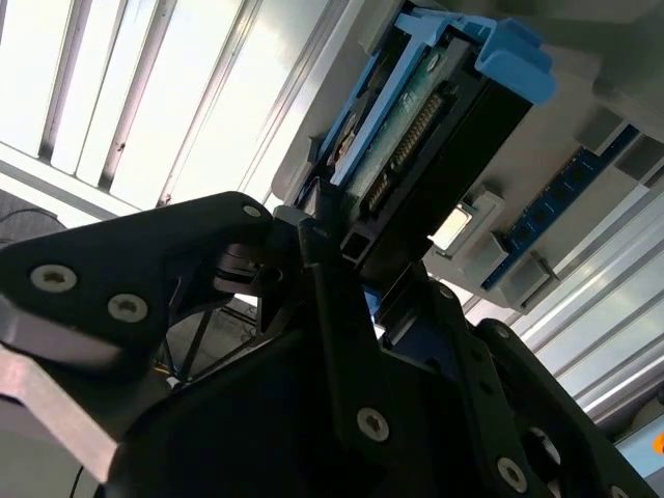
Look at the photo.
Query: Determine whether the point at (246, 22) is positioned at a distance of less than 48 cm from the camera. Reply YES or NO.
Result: YES.
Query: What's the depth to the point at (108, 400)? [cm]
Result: Roughly 6.2 cm.
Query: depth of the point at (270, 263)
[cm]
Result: Roughly 10.7 cm.
